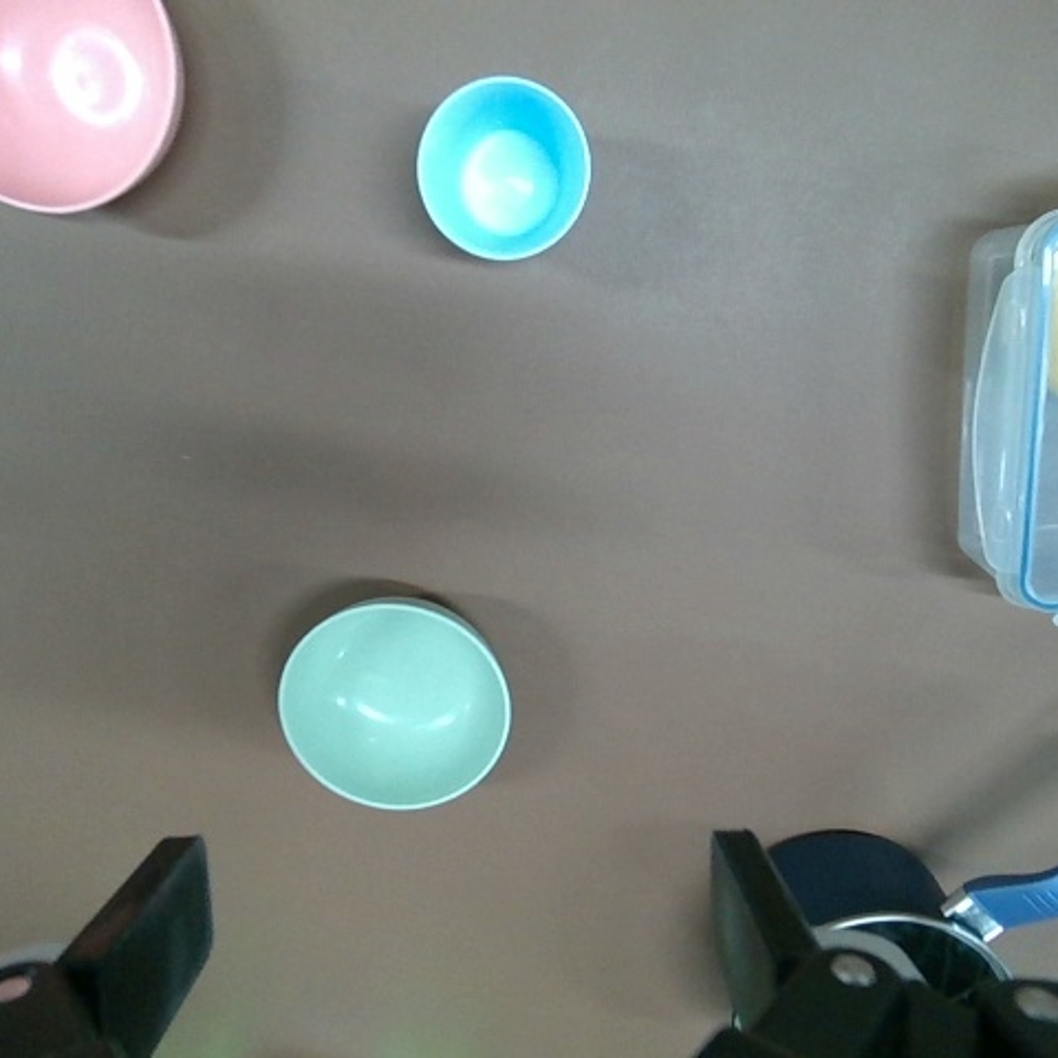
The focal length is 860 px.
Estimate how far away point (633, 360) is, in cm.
48.0
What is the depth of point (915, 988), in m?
0.104
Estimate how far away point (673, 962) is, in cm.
61.5
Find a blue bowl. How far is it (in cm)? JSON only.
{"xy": [501, 159], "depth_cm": 44.4}
